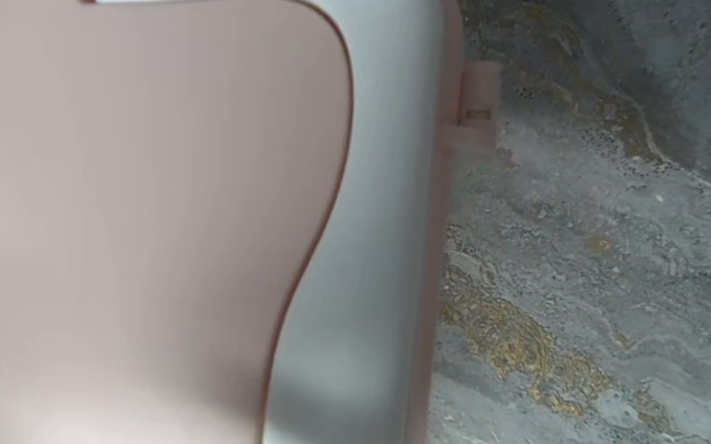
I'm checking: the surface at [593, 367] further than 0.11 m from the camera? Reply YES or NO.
YES
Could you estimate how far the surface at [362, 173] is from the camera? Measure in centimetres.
11.9 cm
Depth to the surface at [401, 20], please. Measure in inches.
4.7 in
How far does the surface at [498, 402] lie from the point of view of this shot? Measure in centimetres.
26.9 cm
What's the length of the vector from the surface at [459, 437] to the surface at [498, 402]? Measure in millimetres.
23 mm
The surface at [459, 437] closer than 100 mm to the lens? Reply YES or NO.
NO
